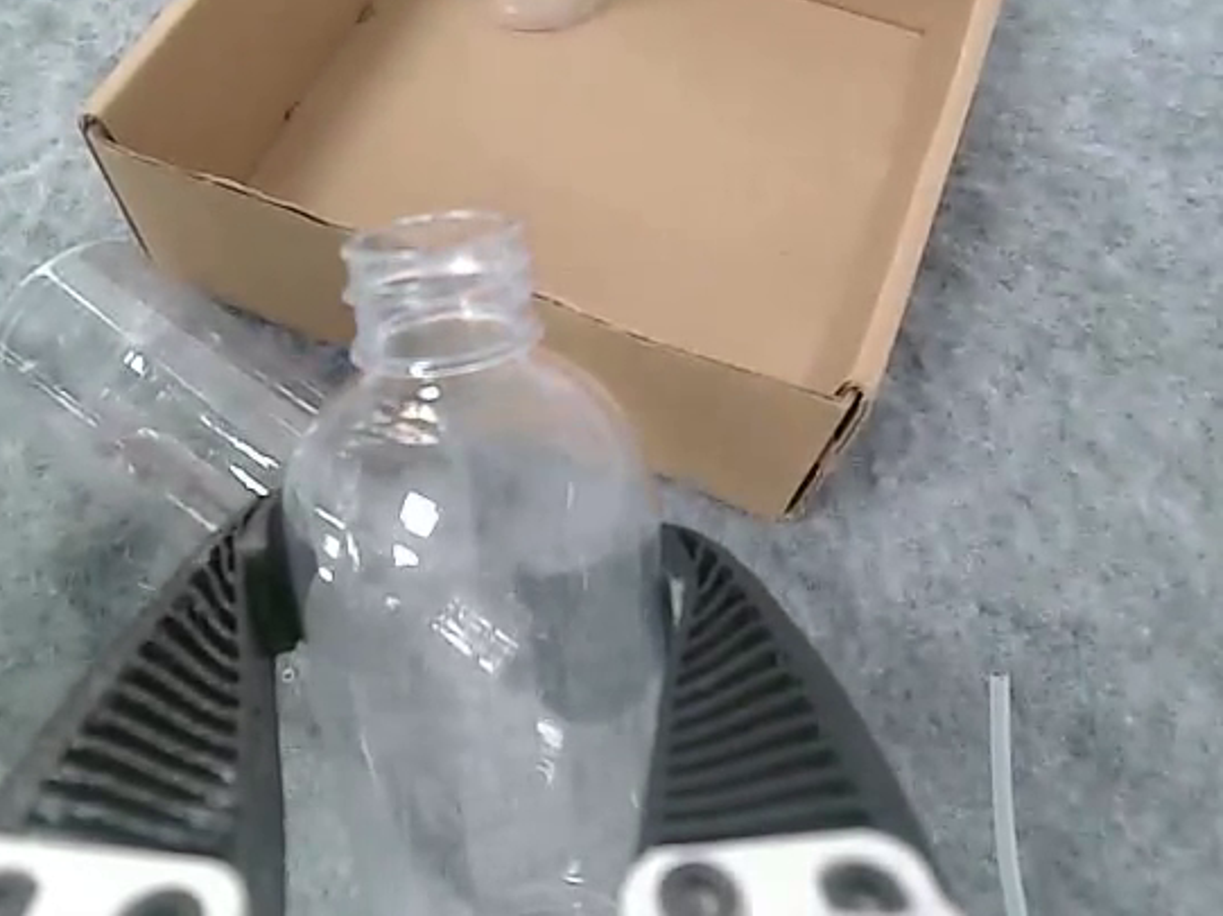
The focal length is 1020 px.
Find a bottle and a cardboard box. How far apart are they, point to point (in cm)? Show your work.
Bottle: pixel (471, 525), depth ≈ 12.2 cm
Cardboard box: pixel (722, 157), depth ≈ 26.4 cm
Difference across the image ≈ 9.4 cm
Depth difference = 26.4 - 12.2 = 14.2 cm
Total distance = √(difference across the image² + depth difference²) = √(9.4² + 14.2²) = 17.0 cm
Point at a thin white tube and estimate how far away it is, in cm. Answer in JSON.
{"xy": [1000, 688], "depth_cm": 19.9}
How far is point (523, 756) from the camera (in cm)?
12.8
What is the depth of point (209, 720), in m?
0.095
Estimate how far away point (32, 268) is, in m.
0.248
